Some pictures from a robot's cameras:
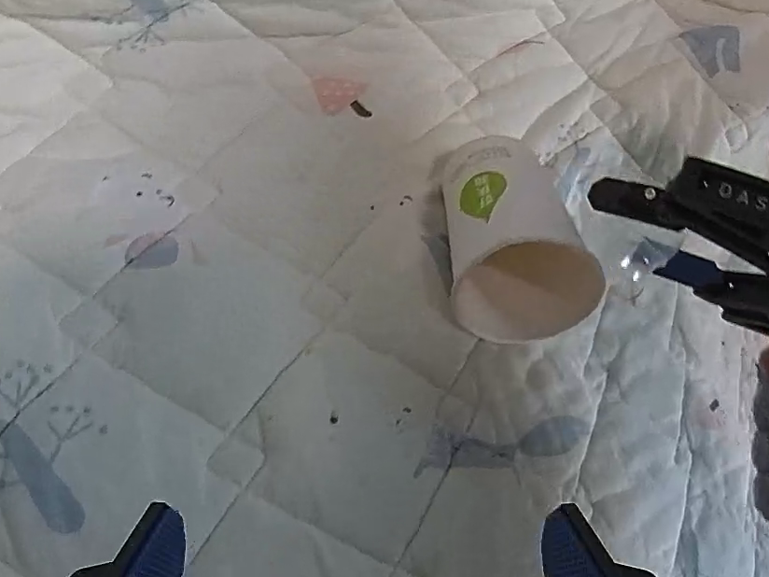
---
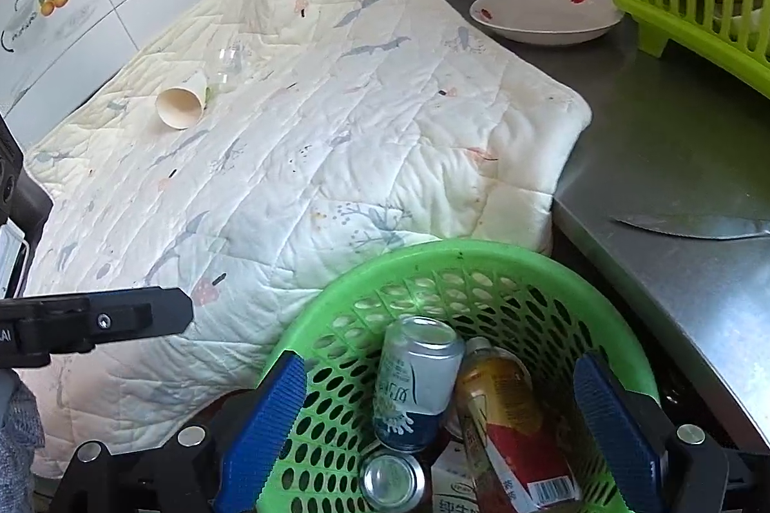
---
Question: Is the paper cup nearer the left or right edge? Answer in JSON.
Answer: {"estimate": "left"}

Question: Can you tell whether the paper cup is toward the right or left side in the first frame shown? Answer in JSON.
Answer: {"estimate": "right"}

